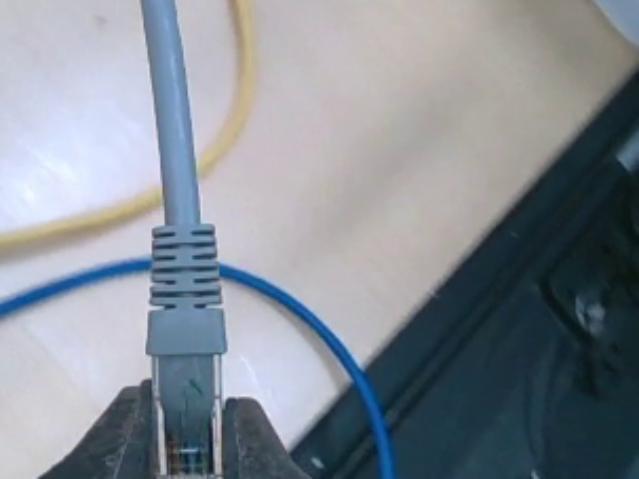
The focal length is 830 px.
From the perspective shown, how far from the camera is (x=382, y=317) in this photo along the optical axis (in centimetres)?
42.2

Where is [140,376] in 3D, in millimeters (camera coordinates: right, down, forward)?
(-79, 60, 354)

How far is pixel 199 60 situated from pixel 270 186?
7.1 cm

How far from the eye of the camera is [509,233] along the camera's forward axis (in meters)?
0.474

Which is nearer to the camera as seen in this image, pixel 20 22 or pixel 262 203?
pixel 20 22

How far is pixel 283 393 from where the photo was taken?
38.5cm

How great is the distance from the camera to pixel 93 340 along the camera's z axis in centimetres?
34.8

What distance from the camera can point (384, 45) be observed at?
46.6 centimetres

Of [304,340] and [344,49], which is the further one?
[344,49]

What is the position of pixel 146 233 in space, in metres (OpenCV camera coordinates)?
(-0.079, -0.003, 0.372)

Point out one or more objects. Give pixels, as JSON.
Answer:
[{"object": "blue cable", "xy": [357, 372]}, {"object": "yellow cable", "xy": [243, 74]}]

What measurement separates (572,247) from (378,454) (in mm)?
180

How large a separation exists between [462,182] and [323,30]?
111 mm

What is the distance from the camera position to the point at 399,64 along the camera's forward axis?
0.467 metres

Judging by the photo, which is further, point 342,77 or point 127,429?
point 342,77

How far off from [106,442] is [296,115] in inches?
13.00

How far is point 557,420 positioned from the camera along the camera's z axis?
45.5cm

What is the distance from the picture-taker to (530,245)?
479 mm
